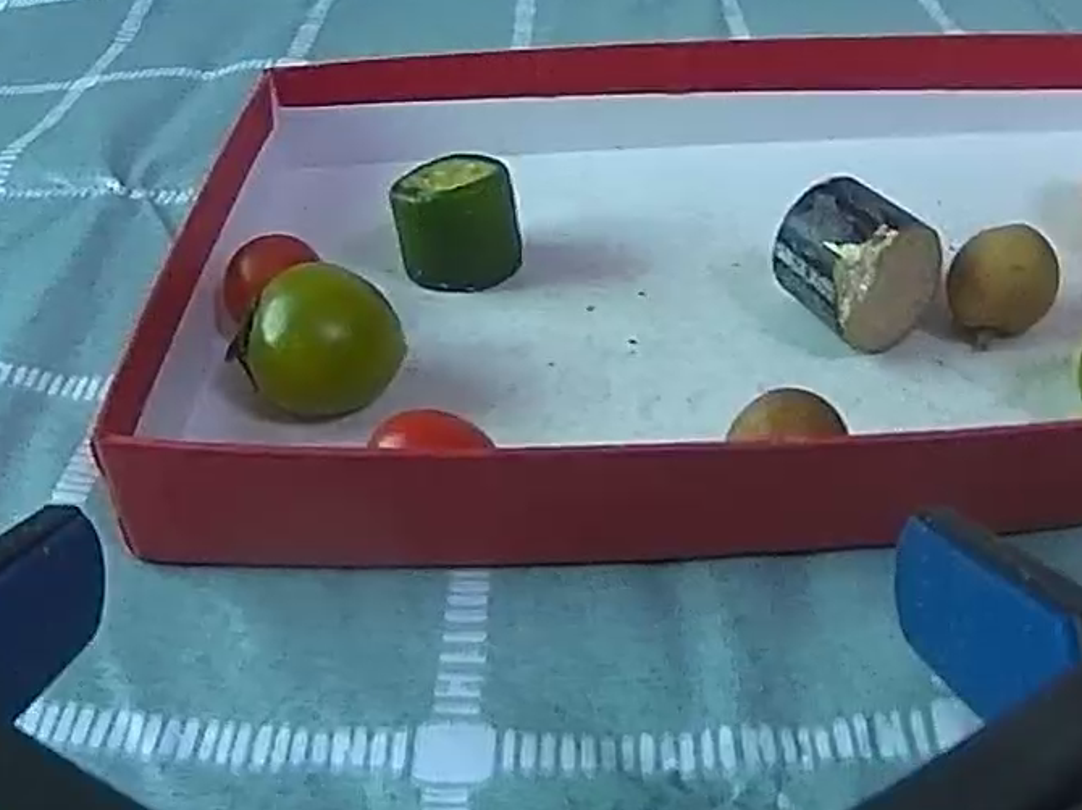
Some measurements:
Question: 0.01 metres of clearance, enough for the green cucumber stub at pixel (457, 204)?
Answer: nope

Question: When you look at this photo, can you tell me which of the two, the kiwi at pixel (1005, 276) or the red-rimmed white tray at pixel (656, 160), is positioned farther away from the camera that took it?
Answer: Of the kiwi at pixel (1005, 276) and the red-rimmed white tray at pixel (656, 160), the one sitting further away is the red-rimmed white tray.

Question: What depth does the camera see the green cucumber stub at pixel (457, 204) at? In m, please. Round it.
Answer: Looking through the camera, the green cucumber stub at pixel (457, 204) is about 0.31 metres away.

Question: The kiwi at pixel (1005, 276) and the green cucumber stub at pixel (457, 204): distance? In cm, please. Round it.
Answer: In the real scene, the kiwi at pixel (1005, 276) and the green cucumber stub at pixel (457, 204) are separated by 14 centimetres, point to point.

